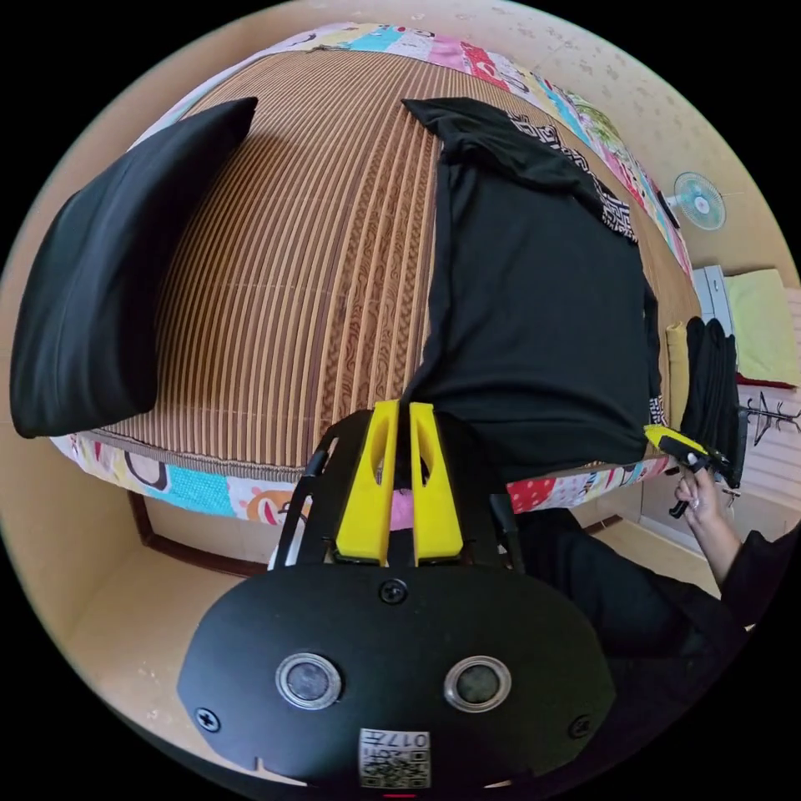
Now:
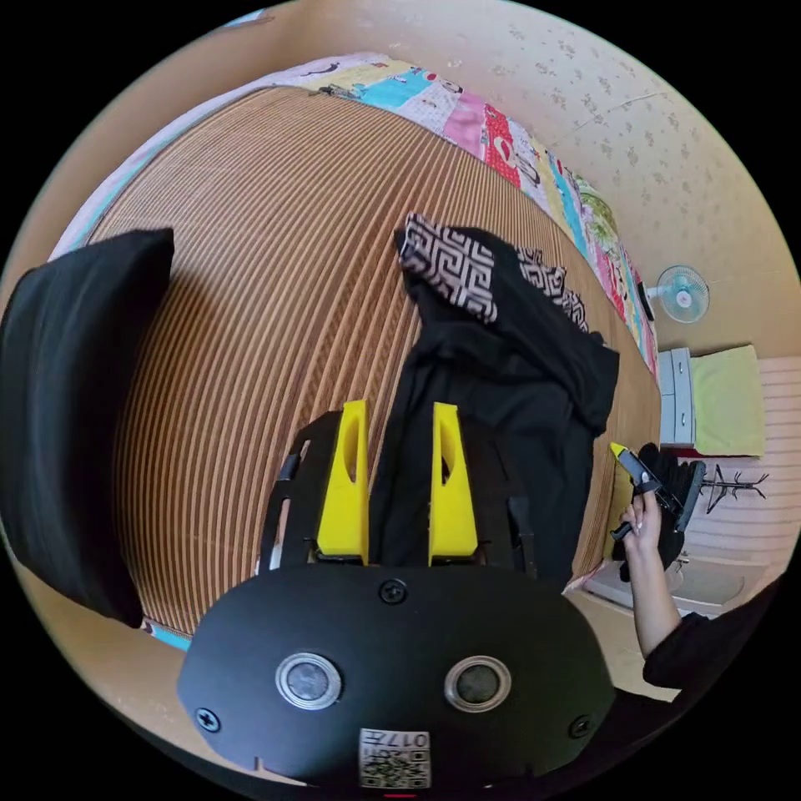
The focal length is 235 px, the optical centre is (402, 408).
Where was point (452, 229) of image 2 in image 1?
[456, 109]
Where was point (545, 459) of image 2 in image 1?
[593, 265]
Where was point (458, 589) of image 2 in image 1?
on the gripper
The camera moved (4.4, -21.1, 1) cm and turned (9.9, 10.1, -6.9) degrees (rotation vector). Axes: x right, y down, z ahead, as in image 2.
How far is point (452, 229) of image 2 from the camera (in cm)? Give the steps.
Same point in image 1: (456, 109)
Lens distortion: too large to triangulate
Depth by eye: about 26.0 cm
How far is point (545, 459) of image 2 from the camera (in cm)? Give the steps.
Same point in image 1: (593, 265)
Lens distortion: too large to triangulate
Depth by eye: about 31.5 cm
